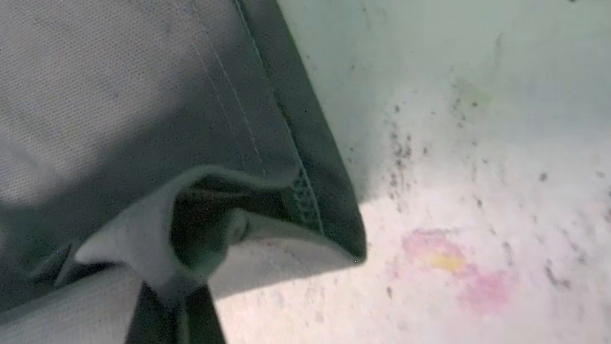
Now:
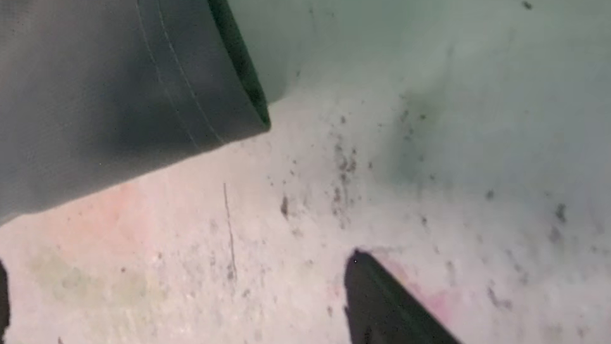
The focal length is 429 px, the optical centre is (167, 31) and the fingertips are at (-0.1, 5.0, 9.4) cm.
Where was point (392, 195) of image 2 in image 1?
[447, 179]
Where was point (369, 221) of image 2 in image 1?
[425, 204]
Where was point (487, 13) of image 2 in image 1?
[531, 6]
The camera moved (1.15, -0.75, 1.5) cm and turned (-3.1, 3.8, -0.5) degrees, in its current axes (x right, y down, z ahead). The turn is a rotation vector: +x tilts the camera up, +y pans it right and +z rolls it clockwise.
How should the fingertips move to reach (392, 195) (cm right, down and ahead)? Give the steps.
Match in image 1: (447, 179)
Lens distortion: small
With the camera's turn undone = (447, 179) rotated by (3.1, -3.8, 0.5) degrees = (403, 150)
Parallax in y = 150 − 195 = -45 px
Pixels from centre = 150 − 31 = 119 px
Depth = (focal length × move down − pixels from centre × move ahead) ÷ parallax = (429 × (-0.75) − 119 × 1.5) ÷ (-45) = (-321.75 − 178.5) ÷ (-45) = -500.25 ÷ (-45) = 11.1 cm
Right of the camera ≈ 5.8 cm
Down from the camera ≈ 4.0 cm
From the fingertips = (right, down, depth) − fingertips = (5.8, 4.0, 11.1) − (-0.1, 5.0, 9.4) = (5.9, -1.0, 1.7) cm
If I closed now, would that point be between the fingertips? no
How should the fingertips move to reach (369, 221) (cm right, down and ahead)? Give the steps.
Match in image 1: (425, 204)
Lens distortion: small
With the camera's turn undone = (425, 204) rotated by (3.1, -3.8, 0.5) degrees = (382, 174)
Parallax in y = 174 − 221 = -47 px
Pixels from centre = 174 − 31 = 143 px
Depth = (focal length × move down − pixels from centre × move ahead) ÷ parallax = (429 × (-0.75) − 143 × 1.5) ÷ (-47) = (-321.75 − 214.5) ÷ (-47) = -536.25 ÷ (-47) = 11.4 cm
Right of the camera ≈ 5.3 cm
Down from the camera ≈ 4.7 cm
From the fingertips = (right, down, depth) − fingertips = (5.3, 4.7, 11.4) − (-0.1, 5.0, 9.4) = (5.4, -0.3, 2.0) cm
If I closed now, would that point be between the fingertips? no
